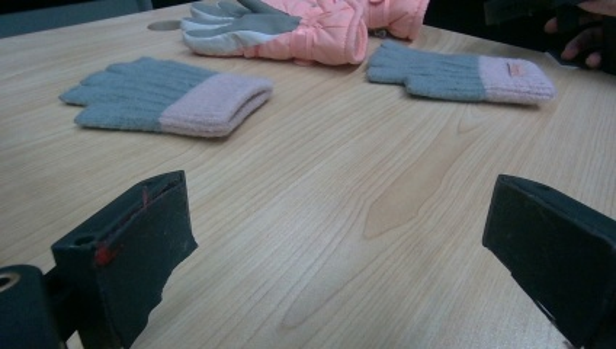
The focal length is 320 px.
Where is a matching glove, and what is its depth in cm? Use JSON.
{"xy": [311, 31], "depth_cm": 29.7}
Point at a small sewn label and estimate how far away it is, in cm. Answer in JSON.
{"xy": [516, 69], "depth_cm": 28.3}
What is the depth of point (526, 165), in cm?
20.6
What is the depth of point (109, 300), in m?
0.060
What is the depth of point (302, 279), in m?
0.139
